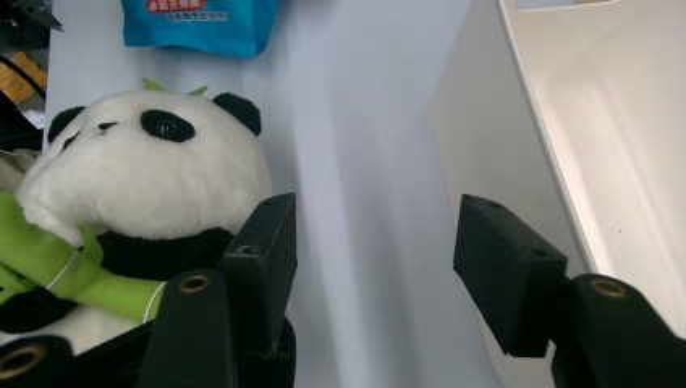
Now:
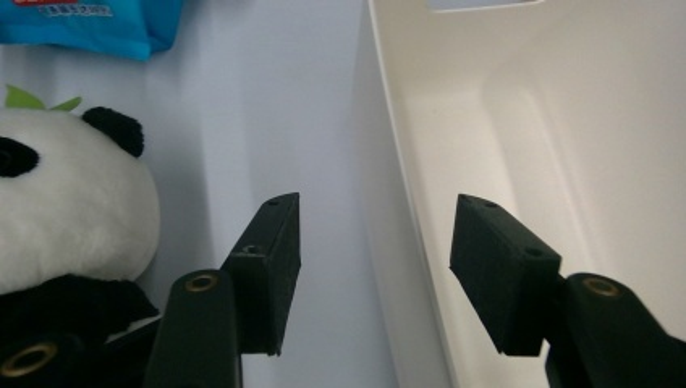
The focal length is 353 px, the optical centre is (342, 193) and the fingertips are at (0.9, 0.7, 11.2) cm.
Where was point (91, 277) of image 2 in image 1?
[231, 232]
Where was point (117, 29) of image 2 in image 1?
[229, 32]
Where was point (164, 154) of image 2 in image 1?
[265, 140]
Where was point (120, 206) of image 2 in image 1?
[253, 173]
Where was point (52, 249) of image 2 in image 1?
[209, 203]
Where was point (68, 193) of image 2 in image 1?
[219, 158]
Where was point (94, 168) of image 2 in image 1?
[234, 141]
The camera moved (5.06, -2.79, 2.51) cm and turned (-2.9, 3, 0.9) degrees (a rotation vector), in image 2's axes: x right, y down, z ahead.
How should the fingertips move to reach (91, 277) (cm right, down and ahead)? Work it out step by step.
In image 1: (231, 232)
Lens distortion: small
Corrected for the turn = (231, 232) rotated by (2.9, -3, -0.9) degrees = (211, 216)
Disparity in x = 211 - 91 = 120 px
Pixels from centre = 211 - 342 = -131 px
Depth = (focal length × move right - pixels from centre × move ahead) / disparity = (353 × 5.06 - (-131) × 2.51) / 120 = (1786.18 - (-328.81)) / 120 = 2114.99 / 120 = 17.6 cm
Right of the camera ≈ -12.7 cm
Down from the camera ≈ 4.2 cm
Offset = (right, down, depth) - fingertips = (-12.7, 4.2, 17.6) - (0.9, 0.7, 11.2) = (-13.6, 3.5, 6.4) cm
Would the fingertips close on that exact spot? no
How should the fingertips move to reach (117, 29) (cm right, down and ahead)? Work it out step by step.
In image 1: (229, 32)
Lens distortion: small
Corrected for the turn = (229, 32) rotated by (2.9, -3, -0.9) degrees = (202, 9)
Disparity in x = 202 - 117 = 85 px
Pixels from centre = 202 - 342 = -140 px
Depth = (focal length × move right - pixels from centre × move ahead) / disparity = (353 × 5.06 - (-140) × 2.51) / 85 = (1786.18 - (-351.4)) / 85 = 2137.58 / 85 = 25.1 cm
Right of the camera ≈ -16.2 cm
Down from the camera ≈ -11.9 cm
Offset = (right, down, depth) - fingertips = (-16.2, -11.9, 25.1) - (0.9, 0.7, 11.2) = (-17.1, -12.6, 13.9) cm
Would the fingertips close on that exact spot? no
